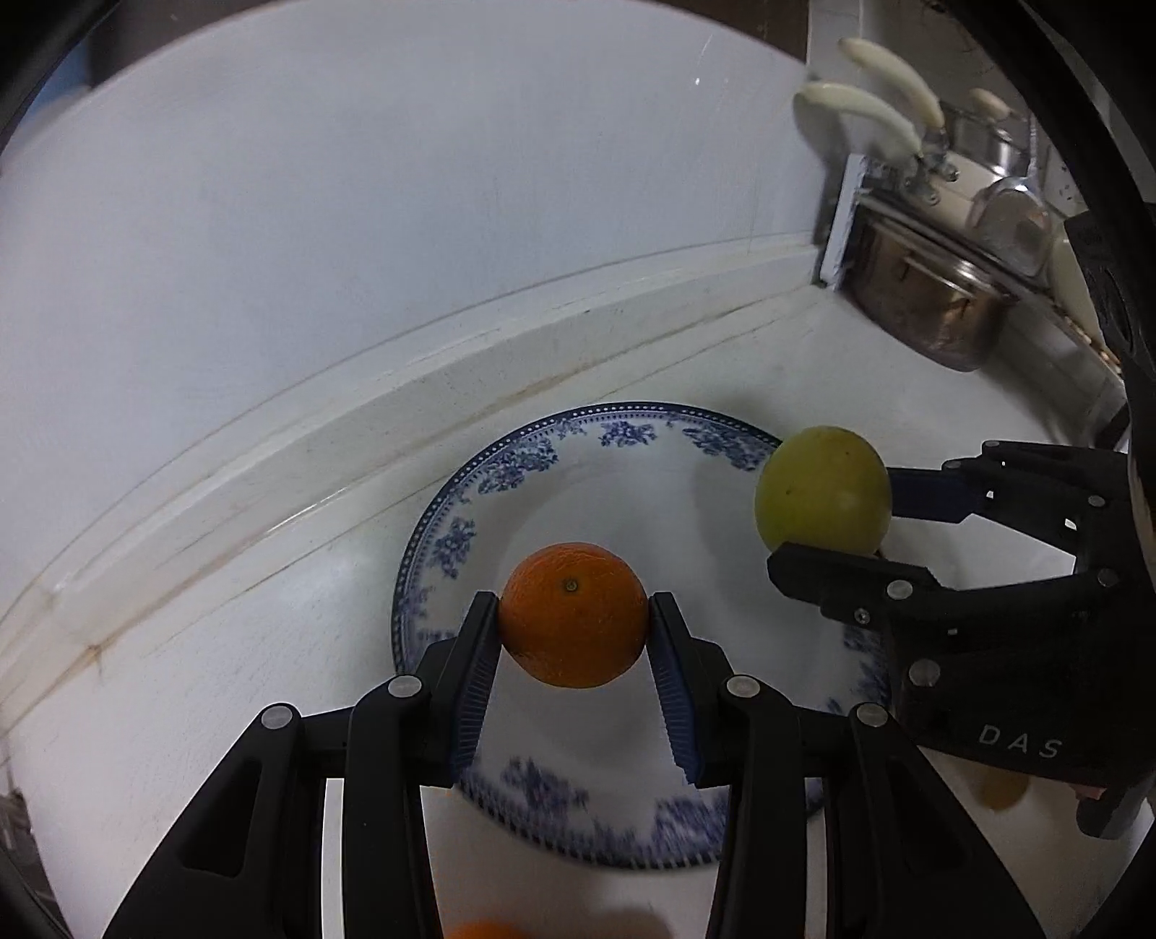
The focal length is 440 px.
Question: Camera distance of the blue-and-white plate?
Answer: 214 millimetres

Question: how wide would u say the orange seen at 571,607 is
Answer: 36 millimetres

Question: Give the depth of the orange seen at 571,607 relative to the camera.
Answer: 96 millimetres

